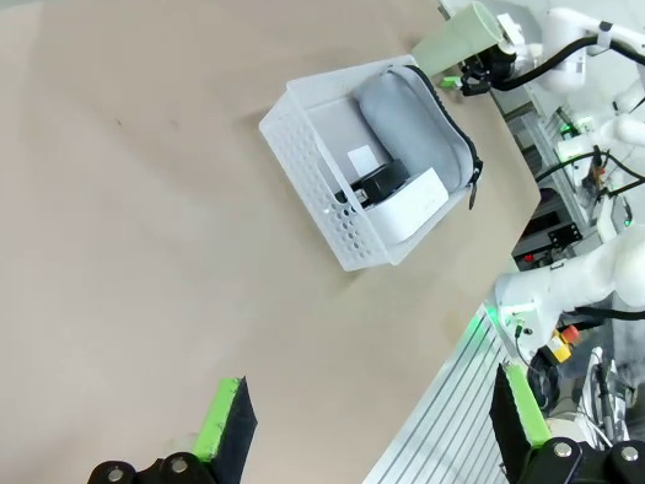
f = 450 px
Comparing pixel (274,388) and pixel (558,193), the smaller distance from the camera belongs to pixel (274,388).
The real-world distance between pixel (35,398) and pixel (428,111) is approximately 54.3cm.
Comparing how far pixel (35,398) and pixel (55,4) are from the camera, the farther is pixel (55,4).
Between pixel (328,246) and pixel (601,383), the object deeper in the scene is pixel (601,383).
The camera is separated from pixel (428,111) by 56.4cm.
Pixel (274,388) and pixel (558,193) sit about 181.2cm from each other.
